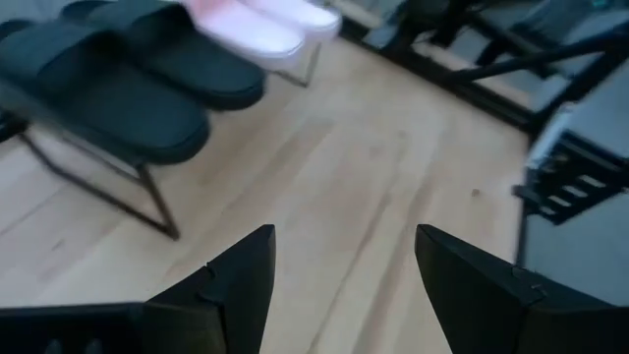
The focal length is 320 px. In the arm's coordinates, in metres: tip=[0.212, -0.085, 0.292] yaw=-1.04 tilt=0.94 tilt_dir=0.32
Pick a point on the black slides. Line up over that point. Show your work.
Black slides: at (108, 84)
Spot straight below the gripper: (252, 336)
Error right in the picture ≈ -0.173 m
Error up in the picture ≈ 0.195 m
Picture right, in the arm's axes = (cos(yaw), sin(yaw)) = (cos(-1.04), sin(-1.04)) = (0.506, -0.862)
Picture up, in the arm's axes = (-sin(yaw), cos(yaw)) = (0.862, 0.506)
Move = error right × picture right + error up × picture up = -0.173 × (0.506, -0.862) + 0.195 × (0.862, 0.506) = (0.081, 0.248) m
New position = tip + move = (0.212, -0.085) + (0.081, 0.248) = (0.293, 0.163) m
Distance to move = √(0.081² + 0.248²) = 0.261 m
Lined up already (within 0.02 m)? 0.261 ≥ 0.02, so no
